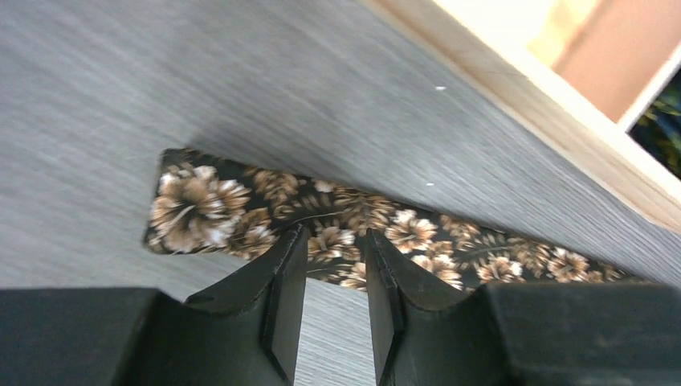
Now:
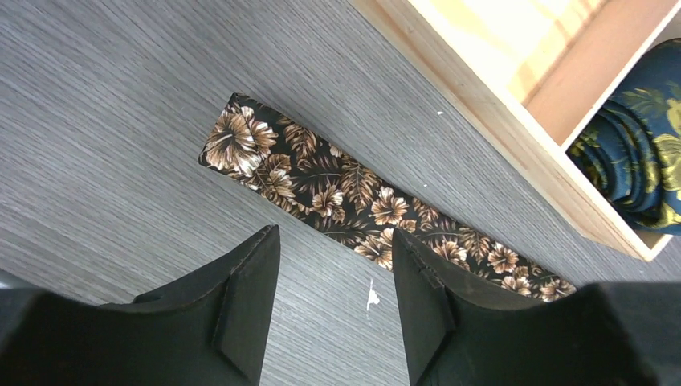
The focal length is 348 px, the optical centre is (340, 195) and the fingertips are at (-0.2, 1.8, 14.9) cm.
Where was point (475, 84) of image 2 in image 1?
[478, 50]
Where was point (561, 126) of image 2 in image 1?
[621, 90]
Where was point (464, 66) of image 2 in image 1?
[458, 26]
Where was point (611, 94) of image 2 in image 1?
out of view
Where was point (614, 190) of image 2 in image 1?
out of view
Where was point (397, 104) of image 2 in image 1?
[380, 85]
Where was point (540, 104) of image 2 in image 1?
[586, 60]
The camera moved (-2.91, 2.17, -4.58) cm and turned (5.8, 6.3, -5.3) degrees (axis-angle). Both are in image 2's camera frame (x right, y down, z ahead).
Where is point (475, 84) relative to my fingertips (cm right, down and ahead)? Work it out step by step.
Same point in image 1: (478, 50)
Lens distortion: small
Corrected for the turn = (478, 50) rotated by (-5.8, -6.3, 5.3) degrees = (442, 105)
Shift in x = 442 - 475 = -33 px
Pixels from centre = 442 - 340 = 102 px
Depth = (focal length * move right - pixels from centre * move ahead) / shift = (348 * (-2.91) - 102 * (-4.58)) / (-33) = (-1012.68 - (-467.16)) / (-33) = -545.52 / (-33) = 16.5 cm
Right of the camera = (x - centre x) * depth / focal length = (475 - 340) * 16.5 / 348 = 6.4 cm
Down from the camera = (y - centre y) * depth / focal length = (84 - 195) * 16.5 / 348 = -5.3 cm
From the fingertips = (right, down, depth) - fingertips = (6.4, -5.3, 16.5) - (-0.2, 1.8, 14.9) = (6.6, -7.1, 1.6) cm
Between the fingers? no
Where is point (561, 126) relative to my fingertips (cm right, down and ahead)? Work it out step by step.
Same point in image 1: (621, 90)
Lens distortion: small
Corrected for the turn = (621, 90) rotated by (-5.8, -6.3, 5.3) degrees = (564, 156)
Shift in y = 156 - 126 = 30 px
Pixels from centre = 156 - 195 = -39 px
Depth = (focal length * move down - pixels from centre * move ahead) / shift = (348 * 2.17 - (-39) * (-4.58)) / 30 = (755.16 - 178.62) / 30 = 576.54 / 30 = 19.2 cm
Right of the camera ≈ 12.4 cm
Down from the camera ≈ -3.8 cm
From the fingertips = (right, down, depth) - fingertips = (12.4, -3.8, 19.2) - (-0.2, 1.8, 14.9) = (12.6, -5.6, 4.3) cm
Between the fingers? no
